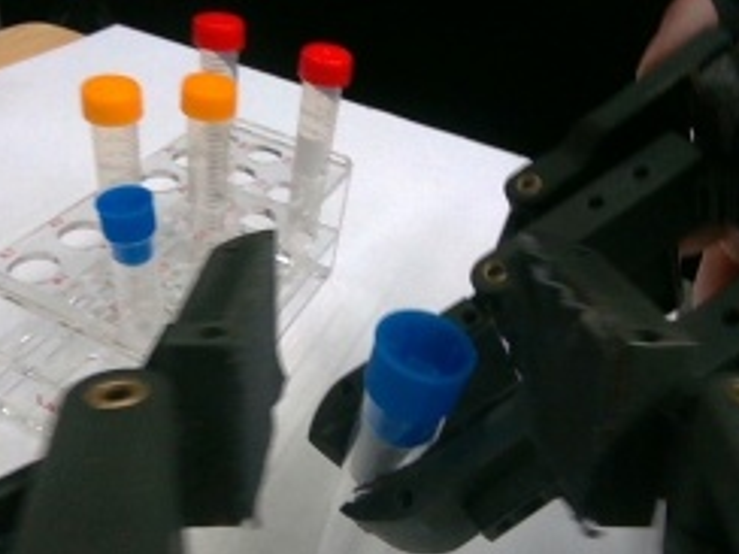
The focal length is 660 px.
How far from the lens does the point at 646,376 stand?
0.071m

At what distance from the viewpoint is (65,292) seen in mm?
217

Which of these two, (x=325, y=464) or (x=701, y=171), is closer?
(x=701, y=171)

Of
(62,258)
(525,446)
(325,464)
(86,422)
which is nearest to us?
(86,422)

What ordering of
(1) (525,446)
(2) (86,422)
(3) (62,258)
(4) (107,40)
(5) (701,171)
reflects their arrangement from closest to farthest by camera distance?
(2) (86,422) → (1) (525,446) → (5) (701,171) → (3) (62,258) → (4) (107,40)

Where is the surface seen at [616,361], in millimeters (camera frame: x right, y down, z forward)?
(26, 9, 71)

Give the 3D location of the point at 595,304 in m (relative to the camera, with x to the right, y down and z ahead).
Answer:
(0.026, 0.003, 0.078)

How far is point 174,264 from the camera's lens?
0.237 metres

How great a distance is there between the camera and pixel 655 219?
0.137 meters

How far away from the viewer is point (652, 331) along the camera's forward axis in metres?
0.073

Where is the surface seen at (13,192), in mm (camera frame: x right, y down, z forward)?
(-205, -49, 367)

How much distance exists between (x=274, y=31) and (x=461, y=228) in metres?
0.749

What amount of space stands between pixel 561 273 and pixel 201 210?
0.679 feet

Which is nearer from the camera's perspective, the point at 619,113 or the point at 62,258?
the point at 619,113

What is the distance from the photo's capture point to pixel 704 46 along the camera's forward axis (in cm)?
13.8

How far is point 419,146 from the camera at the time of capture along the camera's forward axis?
1.627 ft

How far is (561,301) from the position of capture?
8.1 centimetres

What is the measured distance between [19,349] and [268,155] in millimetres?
143

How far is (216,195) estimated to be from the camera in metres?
0.275

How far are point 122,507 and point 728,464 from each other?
5.4 centimetres

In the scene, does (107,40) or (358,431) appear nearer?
(358,431)

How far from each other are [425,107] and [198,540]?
0.808 metres

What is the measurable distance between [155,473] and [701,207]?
0.409 feet
